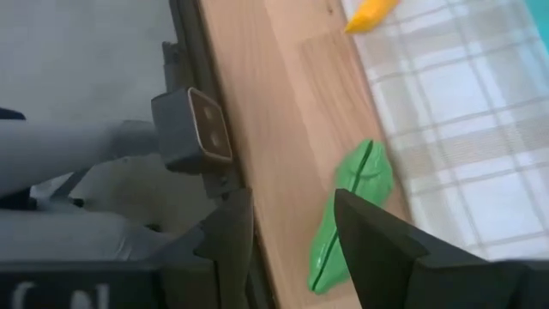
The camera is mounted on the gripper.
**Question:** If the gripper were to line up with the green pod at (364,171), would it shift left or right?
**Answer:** right

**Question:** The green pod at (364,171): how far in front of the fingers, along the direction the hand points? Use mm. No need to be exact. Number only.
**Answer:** 51

